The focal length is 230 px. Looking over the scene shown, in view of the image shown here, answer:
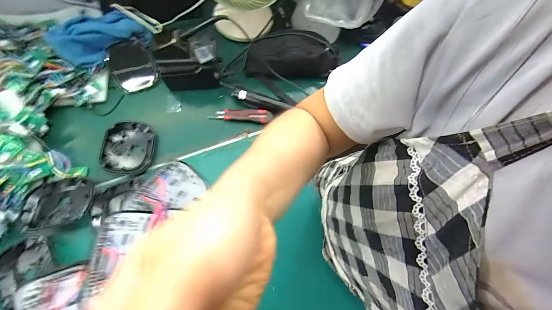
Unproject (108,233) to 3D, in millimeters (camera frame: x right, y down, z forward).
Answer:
(-180, 84, 249)

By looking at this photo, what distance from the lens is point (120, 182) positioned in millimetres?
568

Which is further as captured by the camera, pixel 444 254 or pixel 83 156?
pixel 83 156

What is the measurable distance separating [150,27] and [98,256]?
71.3cm

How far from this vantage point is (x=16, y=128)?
1.711ft

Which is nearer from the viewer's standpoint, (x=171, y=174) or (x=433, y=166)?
(x=433, y=166)

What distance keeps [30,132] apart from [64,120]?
0.279ft

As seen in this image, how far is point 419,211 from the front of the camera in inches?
8.57

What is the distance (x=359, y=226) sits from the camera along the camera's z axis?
315mm

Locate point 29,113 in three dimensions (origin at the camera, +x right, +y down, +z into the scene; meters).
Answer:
(-0.592, -0.100, 0.557)

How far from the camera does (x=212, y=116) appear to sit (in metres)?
0.654

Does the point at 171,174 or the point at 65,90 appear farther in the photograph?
the point at 65,90

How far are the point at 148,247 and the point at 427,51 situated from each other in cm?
23.1

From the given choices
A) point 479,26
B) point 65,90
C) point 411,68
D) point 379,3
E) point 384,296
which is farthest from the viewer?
point 379,3

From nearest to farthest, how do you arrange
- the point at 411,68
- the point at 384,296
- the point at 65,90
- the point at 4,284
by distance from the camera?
the point at 411,68 → the point at 384,296 → the point at 4,284 → the point at 65,90

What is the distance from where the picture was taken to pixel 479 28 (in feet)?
0.532

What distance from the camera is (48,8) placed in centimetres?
67.6

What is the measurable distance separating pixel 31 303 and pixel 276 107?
0.579m

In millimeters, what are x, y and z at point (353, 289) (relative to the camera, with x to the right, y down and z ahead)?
(154, 268, 460)

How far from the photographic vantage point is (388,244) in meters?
0.265

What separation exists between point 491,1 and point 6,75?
91.5 centimetres

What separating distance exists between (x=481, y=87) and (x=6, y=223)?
81.7cm

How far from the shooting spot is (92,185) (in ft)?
1.791
